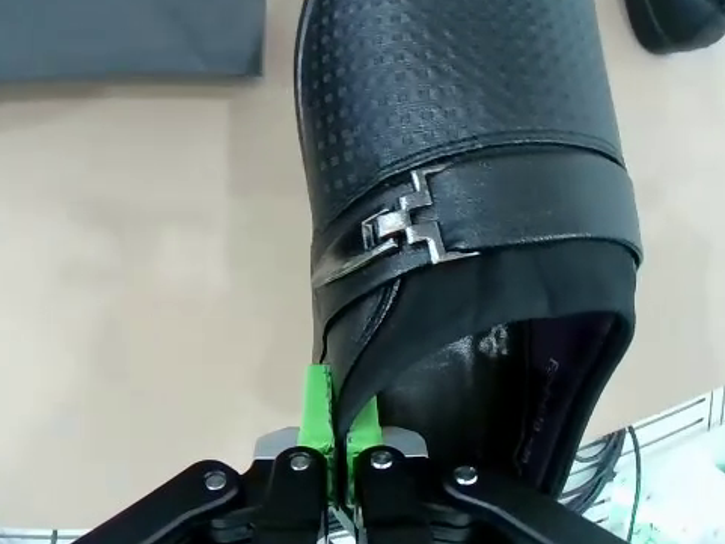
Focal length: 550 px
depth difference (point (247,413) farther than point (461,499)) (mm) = 241
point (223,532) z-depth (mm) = 96
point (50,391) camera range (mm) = 305
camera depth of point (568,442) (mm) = 136
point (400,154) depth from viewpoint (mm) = 112
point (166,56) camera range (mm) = 249
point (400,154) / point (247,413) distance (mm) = 266
